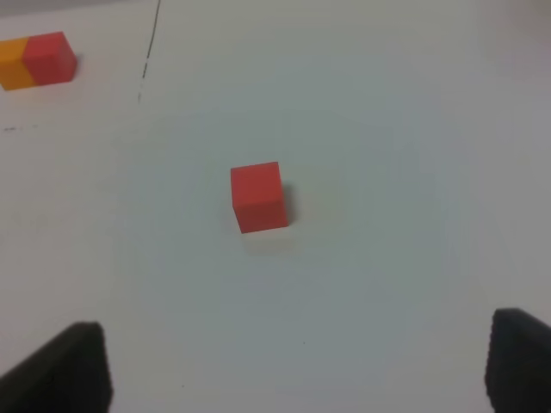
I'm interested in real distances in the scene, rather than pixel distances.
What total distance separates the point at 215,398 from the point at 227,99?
298 mm

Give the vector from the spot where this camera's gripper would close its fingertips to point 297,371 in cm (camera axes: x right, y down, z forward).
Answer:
(1.1, 7.7, 22.7)

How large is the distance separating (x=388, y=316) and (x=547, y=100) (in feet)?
0.858

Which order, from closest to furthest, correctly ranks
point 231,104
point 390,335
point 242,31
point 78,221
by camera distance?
point 390,335, point 78,221, point 231,104, point 242,31

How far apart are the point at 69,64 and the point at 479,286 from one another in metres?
0.472

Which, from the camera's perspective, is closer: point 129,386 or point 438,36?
point 129,386

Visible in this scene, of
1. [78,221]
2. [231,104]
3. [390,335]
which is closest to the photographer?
[390,335]

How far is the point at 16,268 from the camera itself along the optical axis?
0.429 meters

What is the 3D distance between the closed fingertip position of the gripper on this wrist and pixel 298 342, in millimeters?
247

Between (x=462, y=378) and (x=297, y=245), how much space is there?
149mm

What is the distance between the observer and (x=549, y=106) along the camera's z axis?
46.4 cm

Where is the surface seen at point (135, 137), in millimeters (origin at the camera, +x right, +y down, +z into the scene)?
(-135, -71, 508)

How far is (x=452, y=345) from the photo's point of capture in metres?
0.344

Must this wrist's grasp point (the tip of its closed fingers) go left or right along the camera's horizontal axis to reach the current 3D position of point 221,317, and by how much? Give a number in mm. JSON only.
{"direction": "left", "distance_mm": 43}

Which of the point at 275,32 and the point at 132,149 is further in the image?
the point at 275,32

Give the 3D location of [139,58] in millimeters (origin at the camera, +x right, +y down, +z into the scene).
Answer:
(-151, -171, 587)

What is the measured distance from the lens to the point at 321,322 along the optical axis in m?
0.366

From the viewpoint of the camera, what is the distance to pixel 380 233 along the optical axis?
1.327 feet

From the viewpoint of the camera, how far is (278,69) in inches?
21.41

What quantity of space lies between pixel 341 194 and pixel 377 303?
104mm

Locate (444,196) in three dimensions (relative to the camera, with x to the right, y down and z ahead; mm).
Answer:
(137, -11, 419)

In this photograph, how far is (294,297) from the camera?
38.0 centimetres

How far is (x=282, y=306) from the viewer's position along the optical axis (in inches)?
14.83

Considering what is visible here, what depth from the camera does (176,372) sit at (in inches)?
14.07

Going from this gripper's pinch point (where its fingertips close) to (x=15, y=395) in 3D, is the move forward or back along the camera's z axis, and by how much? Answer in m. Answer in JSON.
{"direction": "back", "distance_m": 0.033}

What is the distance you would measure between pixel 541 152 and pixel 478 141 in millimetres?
49

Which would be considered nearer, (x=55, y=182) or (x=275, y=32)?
(x=55, y=182)
